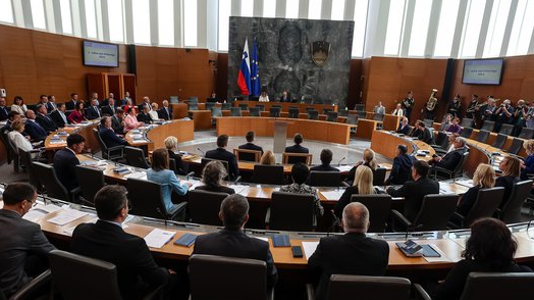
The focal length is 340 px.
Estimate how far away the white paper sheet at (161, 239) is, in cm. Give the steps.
Edges: (149, 247), (170, 230)
Physical size ≈ 22.7 cm
Size in pixels = √((170 - 149)² + (247 - 230)²) = 27 px
Depth = focal length · physical size / size in pixels = 340 · 22.7 / 27 = 285.9 cm
